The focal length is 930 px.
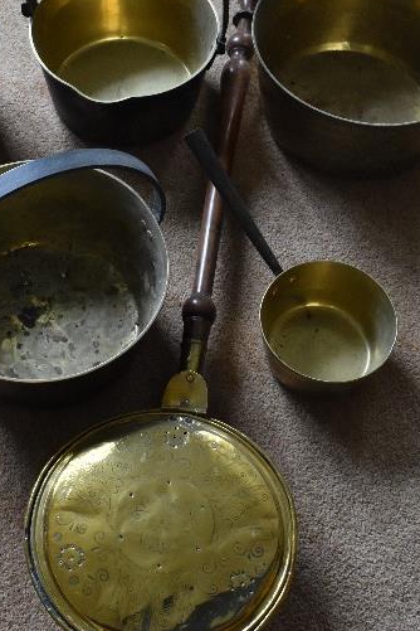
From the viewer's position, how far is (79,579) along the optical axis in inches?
44.8

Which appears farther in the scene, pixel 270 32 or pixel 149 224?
pixel 270 32

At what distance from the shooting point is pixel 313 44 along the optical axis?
5.66ft

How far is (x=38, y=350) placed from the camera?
138cm

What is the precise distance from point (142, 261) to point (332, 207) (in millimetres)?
389

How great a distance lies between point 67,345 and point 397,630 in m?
0.60

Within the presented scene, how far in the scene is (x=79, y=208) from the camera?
1.44 meters

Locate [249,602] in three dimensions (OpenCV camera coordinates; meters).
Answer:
(0.05, 0.35, 1.14)

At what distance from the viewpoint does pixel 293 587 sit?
1.28 meters

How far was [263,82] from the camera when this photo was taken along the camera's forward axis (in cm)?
152

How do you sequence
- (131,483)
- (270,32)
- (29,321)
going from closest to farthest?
(131,483) → (29,321) → (270,32)

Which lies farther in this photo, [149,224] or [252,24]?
[252,24]

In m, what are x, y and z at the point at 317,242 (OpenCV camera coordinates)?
(0.18, -0.12, 1.56)

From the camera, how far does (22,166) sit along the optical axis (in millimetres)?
1087

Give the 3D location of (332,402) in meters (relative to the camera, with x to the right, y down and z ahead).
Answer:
(0.18, 0.13, 1.41)

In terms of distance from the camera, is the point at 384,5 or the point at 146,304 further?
the point at 384,5

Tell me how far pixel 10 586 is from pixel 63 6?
1001mm

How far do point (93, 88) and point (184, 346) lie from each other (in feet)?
1.87

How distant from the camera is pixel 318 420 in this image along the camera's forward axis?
4.58 ft

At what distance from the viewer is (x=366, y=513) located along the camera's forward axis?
1.33 m

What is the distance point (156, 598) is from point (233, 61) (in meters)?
0.92

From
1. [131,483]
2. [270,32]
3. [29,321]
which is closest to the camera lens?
[131,483]

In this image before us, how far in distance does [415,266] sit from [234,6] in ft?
2.11
